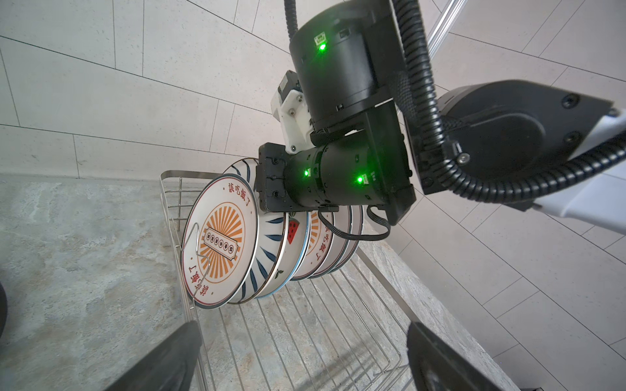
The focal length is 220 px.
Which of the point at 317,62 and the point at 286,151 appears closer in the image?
the point at 317,62

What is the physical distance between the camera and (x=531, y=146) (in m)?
0.103

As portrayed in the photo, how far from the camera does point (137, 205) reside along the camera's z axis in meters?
0.424

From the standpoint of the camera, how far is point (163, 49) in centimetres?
38.6

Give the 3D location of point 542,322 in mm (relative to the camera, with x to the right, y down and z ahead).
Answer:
(571, 251, 515)

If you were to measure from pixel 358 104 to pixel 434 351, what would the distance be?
0.419ft

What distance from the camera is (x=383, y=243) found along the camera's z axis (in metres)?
0.717

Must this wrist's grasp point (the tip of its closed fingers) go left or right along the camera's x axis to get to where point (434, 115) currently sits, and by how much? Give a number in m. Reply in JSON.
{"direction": "right", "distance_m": 0.066}

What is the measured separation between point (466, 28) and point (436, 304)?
72.9 cm

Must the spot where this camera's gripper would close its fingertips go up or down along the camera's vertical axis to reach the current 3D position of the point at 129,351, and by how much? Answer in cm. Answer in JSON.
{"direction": "down", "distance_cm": 11.0}

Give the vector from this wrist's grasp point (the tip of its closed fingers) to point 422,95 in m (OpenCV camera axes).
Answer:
(0.058, -0.101, 0.010)

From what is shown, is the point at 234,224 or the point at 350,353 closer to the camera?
the point at 234,224

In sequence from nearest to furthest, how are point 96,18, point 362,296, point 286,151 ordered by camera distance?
point 286,151, point 96,18, point 362,296

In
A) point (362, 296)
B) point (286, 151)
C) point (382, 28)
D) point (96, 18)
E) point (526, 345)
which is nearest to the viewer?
point (382, 28)

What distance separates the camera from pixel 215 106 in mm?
488

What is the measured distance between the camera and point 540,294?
517 millimetres

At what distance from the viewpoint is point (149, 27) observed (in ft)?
1.185

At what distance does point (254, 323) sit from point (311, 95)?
0.326m

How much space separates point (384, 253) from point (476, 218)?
0.263 m

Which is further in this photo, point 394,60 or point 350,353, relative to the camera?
point 350,353

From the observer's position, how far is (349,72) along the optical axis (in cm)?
13.6

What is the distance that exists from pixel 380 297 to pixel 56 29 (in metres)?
0.721

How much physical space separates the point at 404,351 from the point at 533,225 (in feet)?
1.412

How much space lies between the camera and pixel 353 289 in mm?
498

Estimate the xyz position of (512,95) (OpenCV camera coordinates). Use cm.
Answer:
(10.1, -5.1, 10.4)

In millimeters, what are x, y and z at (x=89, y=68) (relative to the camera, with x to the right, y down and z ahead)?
(-347, -214, 355)

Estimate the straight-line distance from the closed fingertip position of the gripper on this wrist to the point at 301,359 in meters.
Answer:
0.296
